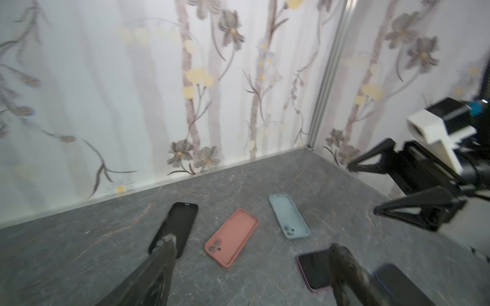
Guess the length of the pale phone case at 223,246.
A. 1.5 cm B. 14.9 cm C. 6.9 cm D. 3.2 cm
B. 14.9 cm
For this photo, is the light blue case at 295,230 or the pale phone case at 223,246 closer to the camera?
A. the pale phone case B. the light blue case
A. the pale phone case
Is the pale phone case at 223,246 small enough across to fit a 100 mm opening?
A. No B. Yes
B. Yes
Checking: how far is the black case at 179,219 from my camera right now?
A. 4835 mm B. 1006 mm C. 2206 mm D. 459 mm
D. 459 mm
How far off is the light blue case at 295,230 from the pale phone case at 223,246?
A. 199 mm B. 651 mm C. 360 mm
A. 199 mm
